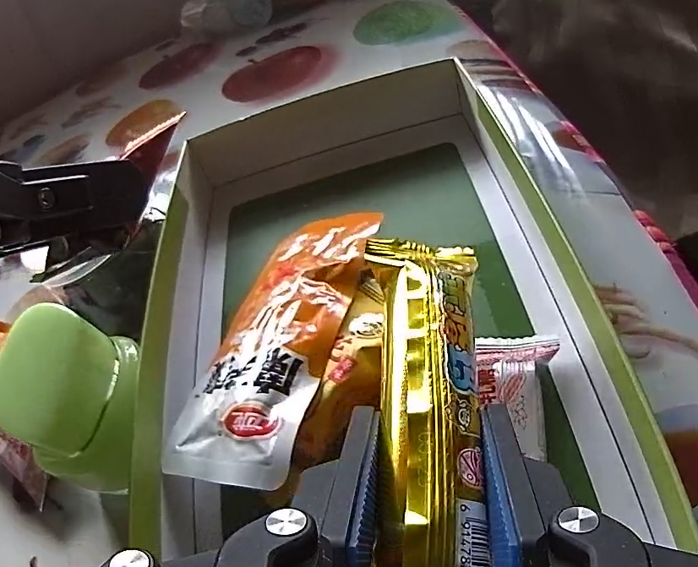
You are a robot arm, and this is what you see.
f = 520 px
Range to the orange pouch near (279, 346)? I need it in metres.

Approx. 0.17 m.

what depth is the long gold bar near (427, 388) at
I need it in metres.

Approx. 0.11 m.

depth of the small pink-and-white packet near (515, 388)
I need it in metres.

Approx. 0.14 m.

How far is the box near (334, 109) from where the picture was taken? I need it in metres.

Approx. 0.25 m.

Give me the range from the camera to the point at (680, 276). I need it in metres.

Approx. 0.17 m.

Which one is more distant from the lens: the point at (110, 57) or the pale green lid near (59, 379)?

The point at (110, 57).

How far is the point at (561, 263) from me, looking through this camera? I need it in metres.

Approx. 0.16 m.

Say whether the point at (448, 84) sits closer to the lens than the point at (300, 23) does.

Yep.

